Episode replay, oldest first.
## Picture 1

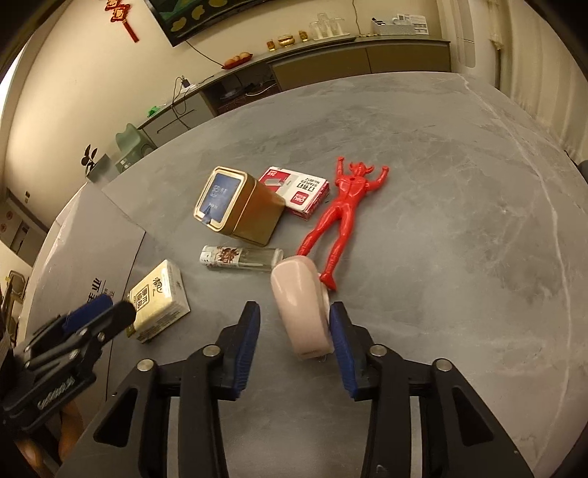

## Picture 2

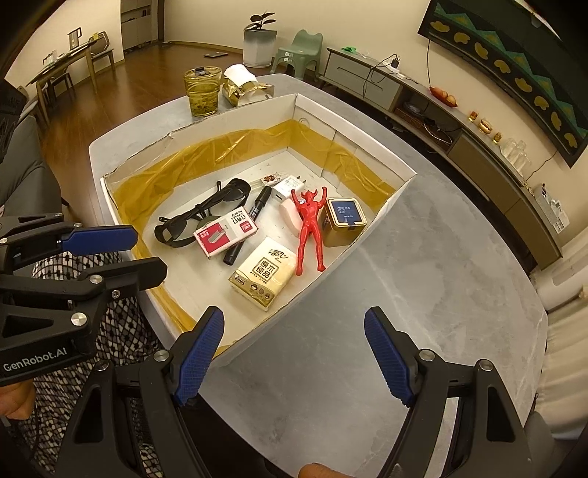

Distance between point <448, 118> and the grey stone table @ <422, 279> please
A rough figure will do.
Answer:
1627 mm
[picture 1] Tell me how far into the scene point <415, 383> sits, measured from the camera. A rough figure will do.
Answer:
63 mm
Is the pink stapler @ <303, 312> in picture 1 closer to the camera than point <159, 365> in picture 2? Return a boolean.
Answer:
false
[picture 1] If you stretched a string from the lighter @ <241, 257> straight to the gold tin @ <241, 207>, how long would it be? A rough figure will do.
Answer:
46 mm
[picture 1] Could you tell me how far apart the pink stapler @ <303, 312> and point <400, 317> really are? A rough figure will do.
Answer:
64 mm
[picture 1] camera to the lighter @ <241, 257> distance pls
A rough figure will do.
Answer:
182 mm
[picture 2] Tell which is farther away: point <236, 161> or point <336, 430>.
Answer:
point <236, 161>
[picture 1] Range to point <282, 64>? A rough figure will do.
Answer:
993 mm
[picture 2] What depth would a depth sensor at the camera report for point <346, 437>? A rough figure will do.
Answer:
194 mm
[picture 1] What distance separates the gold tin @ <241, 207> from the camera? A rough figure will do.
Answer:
155 mm
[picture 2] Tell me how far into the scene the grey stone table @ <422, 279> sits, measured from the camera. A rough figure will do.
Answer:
316 mm
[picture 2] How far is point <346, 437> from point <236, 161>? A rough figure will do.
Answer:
412 mm
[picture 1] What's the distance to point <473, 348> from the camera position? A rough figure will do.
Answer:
98 mm
